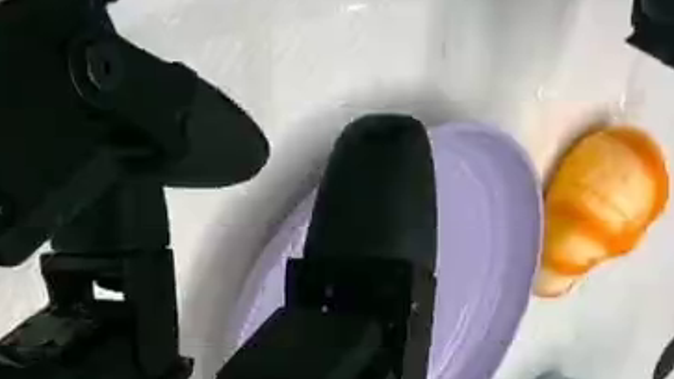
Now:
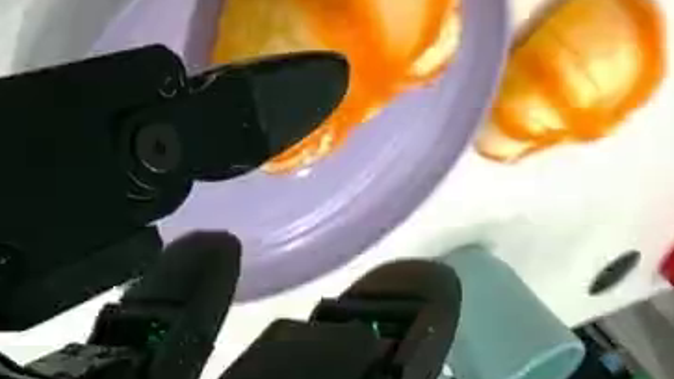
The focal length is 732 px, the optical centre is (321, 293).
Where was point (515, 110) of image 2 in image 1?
[562, 253]
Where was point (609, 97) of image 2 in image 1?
[635, 217]
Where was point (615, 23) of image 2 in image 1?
[620, 159]
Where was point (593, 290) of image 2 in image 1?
[656, 378]
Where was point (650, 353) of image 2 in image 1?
out of view
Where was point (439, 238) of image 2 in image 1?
[518, 378]
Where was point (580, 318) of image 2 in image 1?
out of view
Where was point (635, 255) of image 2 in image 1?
out of view
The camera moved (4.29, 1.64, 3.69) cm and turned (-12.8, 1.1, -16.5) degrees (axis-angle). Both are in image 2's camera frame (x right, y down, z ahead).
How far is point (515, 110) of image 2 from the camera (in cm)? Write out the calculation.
Same point in image 1: (562, 253)
Lens distortion: small
Corrected for the turn = (562, 253) rotated by (12.8, -1.1, 16.5) degrees = (578, 158)
Shift in x = 578 − 515 = 63 px
Pixels from centre = 578 − 321 = 257 px
Depth = (focal length × move right − pixels from centre × move ahead) / shift = (732 × 4.29 − 257 × 3.69) / 63 = (3140.28 − 948.33) / 63 = 2191.95 / 63 = 34.8 cm
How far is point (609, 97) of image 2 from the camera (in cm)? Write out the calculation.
Same point in image 1: (635, 217)
Lens distortion: small
Corrected for the turn = (635, 217) rotated by (12.8, -1.1, 16.5) degrees = (662, 144)
Shift in x = 662 − 609 = 53 px
Pixels from centre = 662 − 321 = 341 px
Depth = (focal length × move right − pixels from centre × move ahead) / shift = (732 × 4.29 − 341 × 3.69) / 53 = (3140.28 − 1258.29) / 53 = 1881.99 / 53 = 35.5 cm
